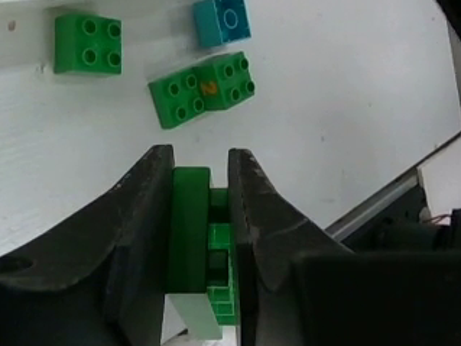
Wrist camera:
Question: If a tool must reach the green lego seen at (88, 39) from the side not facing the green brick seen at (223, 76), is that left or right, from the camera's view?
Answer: left

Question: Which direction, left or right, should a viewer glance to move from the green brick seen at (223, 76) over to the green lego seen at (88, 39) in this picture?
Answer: left

